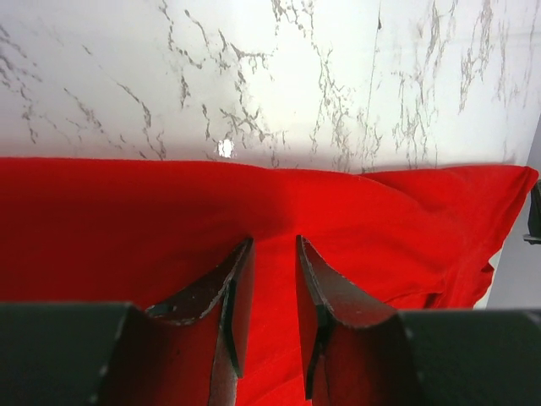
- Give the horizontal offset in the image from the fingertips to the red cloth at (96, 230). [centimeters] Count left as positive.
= 5.3
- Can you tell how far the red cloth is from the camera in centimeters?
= 10.1
